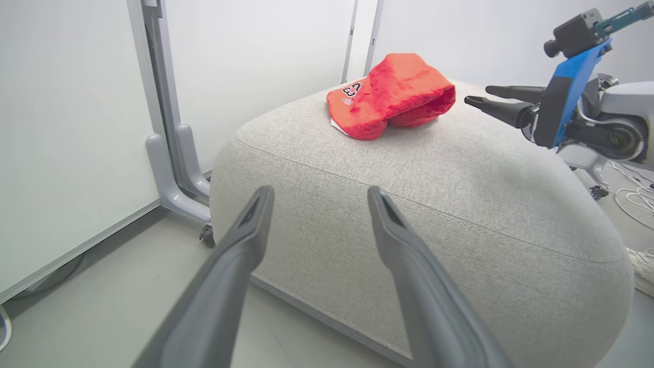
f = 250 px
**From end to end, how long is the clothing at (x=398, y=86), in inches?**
6.6 inches

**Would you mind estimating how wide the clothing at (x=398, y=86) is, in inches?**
3.6 inches

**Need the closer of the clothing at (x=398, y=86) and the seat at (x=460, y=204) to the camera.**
The seat

